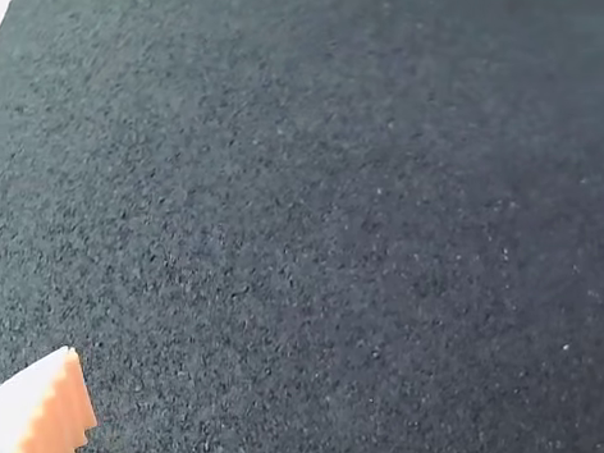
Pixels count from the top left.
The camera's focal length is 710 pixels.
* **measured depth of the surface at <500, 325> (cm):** 20.6
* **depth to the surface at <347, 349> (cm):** 21.1
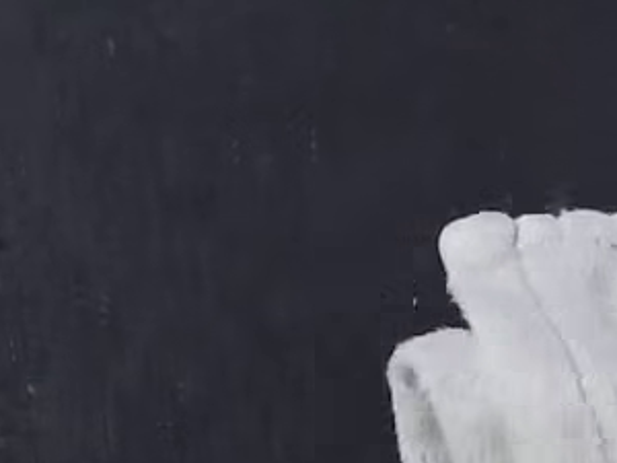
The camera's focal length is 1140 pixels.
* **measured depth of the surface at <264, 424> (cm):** 20.1
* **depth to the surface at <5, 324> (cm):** 20.7
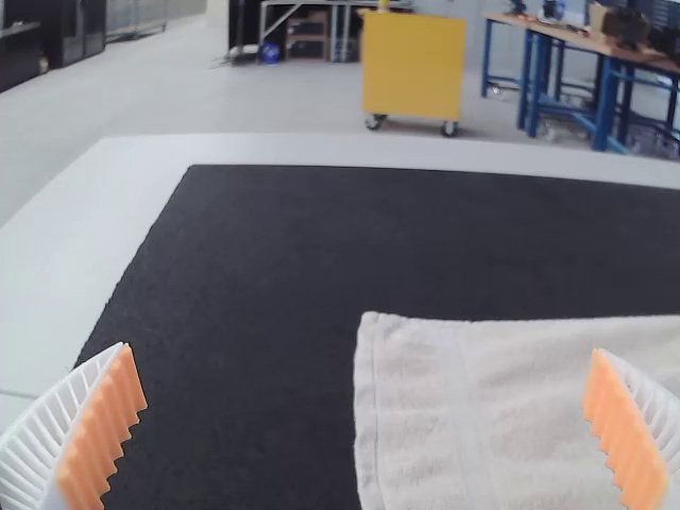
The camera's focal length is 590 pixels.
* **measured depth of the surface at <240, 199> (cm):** 74.0
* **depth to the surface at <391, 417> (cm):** 39.6
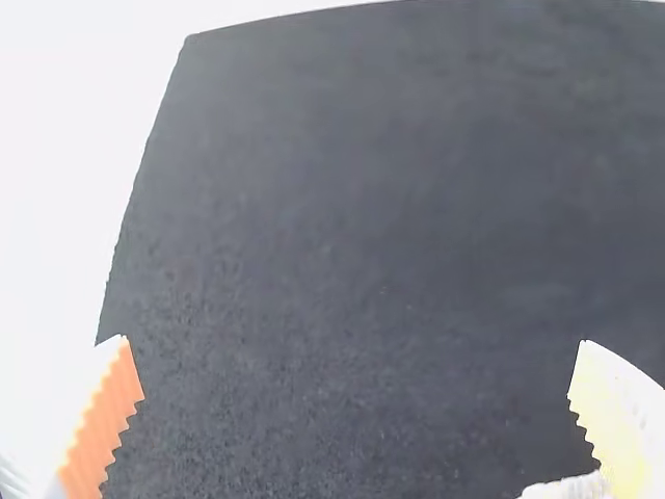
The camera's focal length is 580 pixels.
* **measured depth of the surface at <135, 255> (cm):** 43.0
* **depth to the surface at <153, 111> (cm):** 56.8
